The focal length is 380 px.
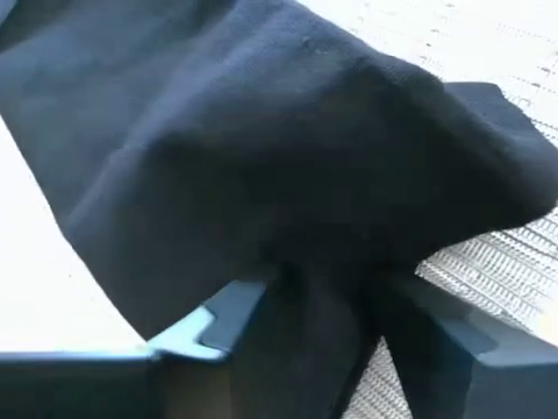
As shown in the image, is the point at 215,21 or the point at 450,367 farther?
the point at 215,21

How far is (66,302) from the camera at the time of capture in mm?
154

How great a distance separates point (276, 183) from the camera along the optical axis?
10.1 centimetres

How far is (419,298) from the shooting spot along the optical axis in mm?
78

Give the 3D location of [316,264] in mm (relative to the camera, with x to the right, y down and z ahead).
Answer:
(10, 15, 101)

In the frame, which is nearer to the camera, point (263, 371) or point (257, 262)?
point (263, 371)

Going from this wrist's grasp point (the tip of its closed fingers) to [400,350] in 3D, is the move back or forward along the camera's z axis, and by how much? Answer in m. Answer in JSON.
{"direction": "back", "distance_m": 0.022}

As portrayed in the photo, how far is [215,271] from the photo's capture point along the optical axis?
4.45 inches

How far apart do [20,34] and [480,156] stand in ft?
0.61

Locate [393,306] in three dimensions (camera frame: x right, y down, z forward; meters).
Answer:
(0.027, 0.023, 0.089)

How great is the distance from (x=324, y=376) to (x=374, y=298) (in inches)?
0.98

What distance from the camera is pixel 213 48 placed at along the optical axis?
4.66 inches

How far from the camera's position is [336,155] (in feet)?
0.31

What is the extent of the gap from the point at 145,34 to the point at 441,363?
0.450ft

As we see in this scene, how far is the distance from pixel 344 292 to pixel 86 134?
0.356 feet

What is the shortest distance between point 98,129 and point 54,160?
23 millimetres

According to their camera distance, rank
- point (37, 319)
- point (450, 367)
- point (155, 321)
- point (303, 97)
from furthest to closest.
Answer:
point (37, 319) → point (155, 321) → point (303, 97) → point (450, 367)

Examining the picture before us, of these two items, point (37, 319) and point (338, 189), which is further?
point (37, 319)

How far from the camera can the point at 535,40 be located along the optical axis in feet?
0.28

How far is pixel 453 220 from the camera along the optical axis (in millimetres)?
89

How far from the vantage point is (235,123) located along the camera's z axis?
3.94 inches

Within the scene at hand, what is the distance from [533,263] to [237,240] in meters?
0.07

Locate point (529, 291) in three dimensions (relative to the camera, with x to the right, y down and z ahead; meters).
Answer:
(0.059, 0.019, 0.085)

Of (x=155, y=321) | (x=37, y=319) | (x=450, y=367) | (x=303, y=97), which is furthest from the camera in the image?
(x=37, y=319)

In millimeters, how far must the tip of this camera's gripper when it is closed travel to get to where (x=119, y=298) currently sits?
70

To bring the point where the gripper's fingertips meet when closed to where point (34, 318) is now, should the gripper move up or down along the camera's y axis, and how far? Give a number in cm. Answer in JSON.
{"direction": "down", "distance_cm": 2.7}

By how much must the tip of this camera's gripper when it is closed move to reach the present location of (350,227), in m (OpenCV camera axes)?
(0.003, -0.014, -0.012)
